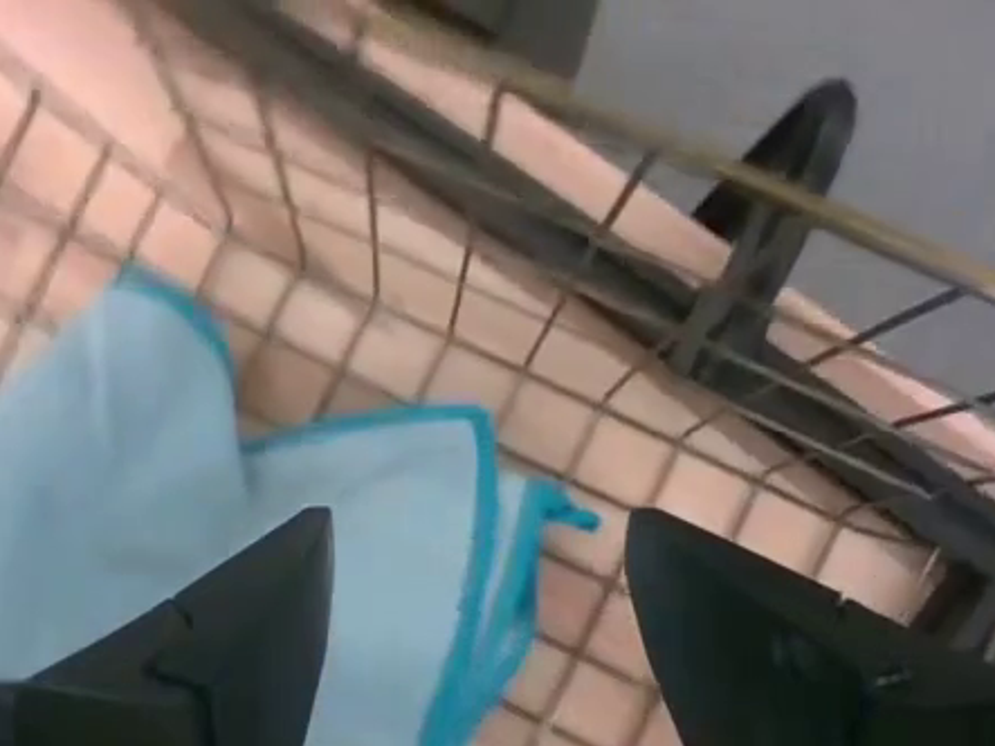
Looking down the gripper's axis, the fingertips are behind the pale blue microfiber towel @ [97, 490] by 102 mm.
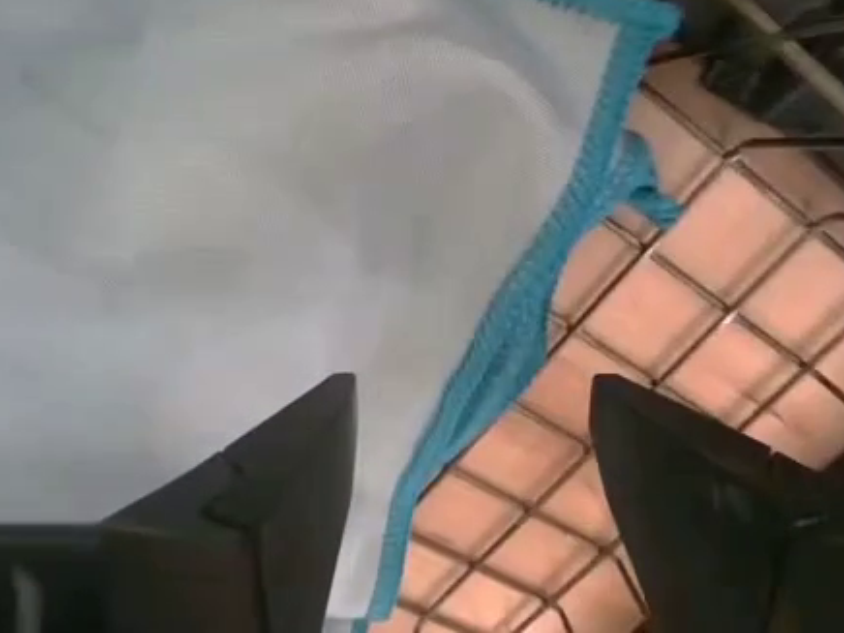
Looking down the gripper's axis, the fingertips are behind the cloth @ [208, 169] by 36 mm.
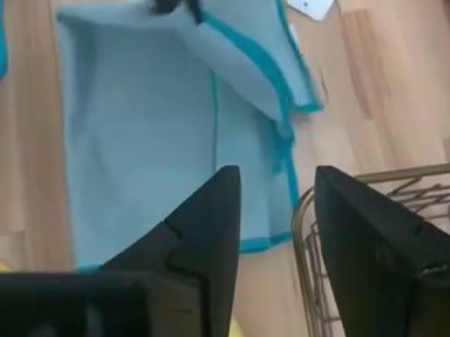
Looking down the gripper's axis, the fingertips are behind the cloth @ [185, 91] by 225 mm.
